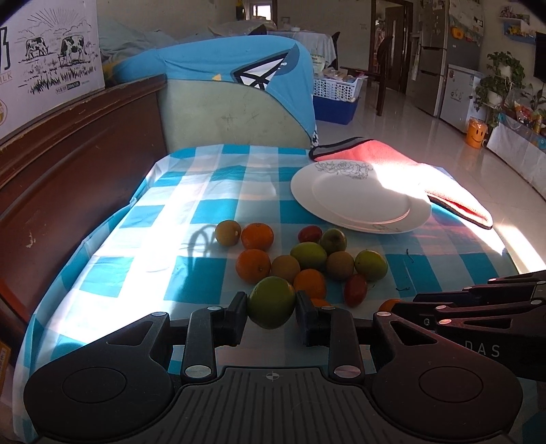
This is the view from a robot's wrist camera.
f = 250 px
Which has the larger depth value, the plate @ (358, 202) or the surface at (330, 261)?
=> plate @ (358, 202)
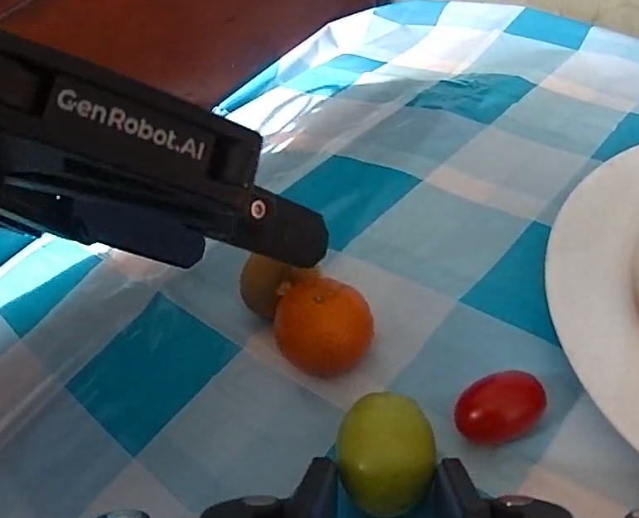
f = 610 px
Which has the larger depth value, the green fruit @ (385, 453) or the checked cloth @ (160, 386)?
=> checked cloth
